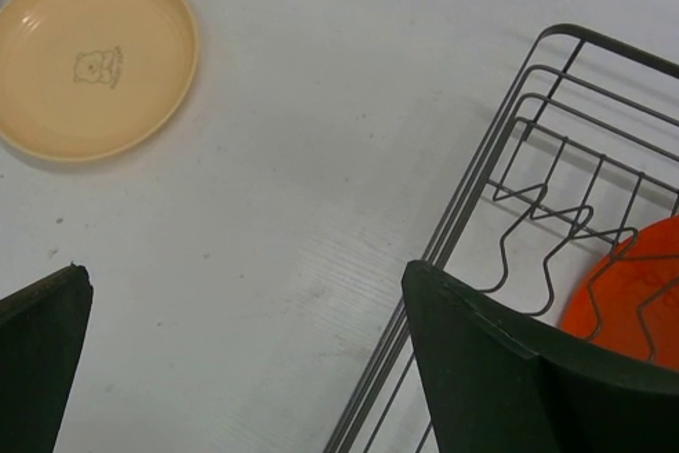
**Question:** Would lifting the rack at [591, 144] straight up in the picture leave it on the left side of the image?
**Answer:** no

**Question:** Which half of the frame is the better place to drop a tool that must not touch the yellow plate at [89, 58], left or right?
**Answer:** right

